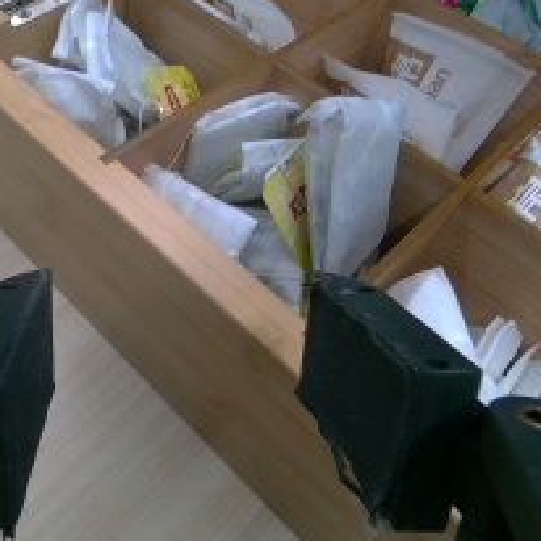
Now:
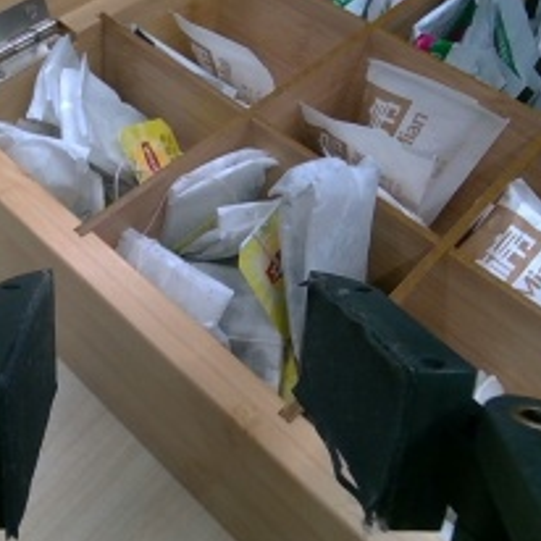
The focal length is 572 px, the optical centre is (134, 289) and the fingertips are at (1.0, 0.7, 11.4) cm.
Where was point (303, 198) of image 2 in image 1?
[331, 124]
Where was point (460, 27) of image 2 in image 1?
out of view
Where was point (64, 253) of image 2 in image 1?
[87, 178]
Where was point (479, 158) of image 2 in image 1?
[503, 112]
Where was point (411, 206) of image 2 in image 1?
[434, 154]
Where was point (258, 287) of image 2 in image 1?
[281, 220]
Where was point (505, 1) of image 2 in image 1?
out of view
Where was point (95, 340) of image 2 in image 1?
[115, 273]
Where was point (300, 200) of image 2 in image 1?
[328, 127]
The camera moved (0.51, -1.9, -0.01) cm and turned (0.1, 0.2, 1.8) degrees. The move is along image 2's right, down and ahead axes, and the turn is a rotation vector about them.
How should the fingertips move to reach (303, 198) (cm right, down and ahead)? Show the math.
Same point in image 1: (331, 124)
Lens distortion: small
Corrected for the turn = (331, 124) rotated by (-0.1, -0.2, -1.8) degrees = (323, 119)
Shift in y = 119 - 198 = -79 px
Pixels from centre = 119 - 289 = -170 px
Depth = (focal length * move down - pixels from centre * move ahead) / shift = (572 * (-1.9) - (-170) * (-0.01)) / (-79) = (-1086.8 - 1.7) / (-79) = -1088.5 / (-79) = 13.8 cm
Right of the camera = (x - centre x) * depth / focal length = (303 - 134) * 13.8 / 572 = 4.1 cm
Down from the camera = (y - centre y) * depth / focal length = (198 - 289) * 13.8 / 572 = -2.2 cm
From the fingertips = (right, down, depth) - fingertips = (4.1, -2.2, 13.8) - (1.0, 0.7, 11.4) = (3.1, -2.9, 2.4) cm
Would closing now pinch that exact spot? no
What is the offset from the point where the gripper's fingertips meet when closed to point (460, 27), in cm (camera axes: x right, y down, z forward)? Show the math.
Same point in image 1: out of view, so can't triangulate
Estimated depth ~ 22.9 cm
Right of the camera ~ 13.2 cm
Down from the camera ~ -10.6 cm
From the fingertips = (right, down, depth) - fingertips = (13.2, -10.6, 22.9) - (1.0, 0.7, 11.4) = (12.2, -11.3, 11.5) cm
Would closing now pinch that exact spot? no
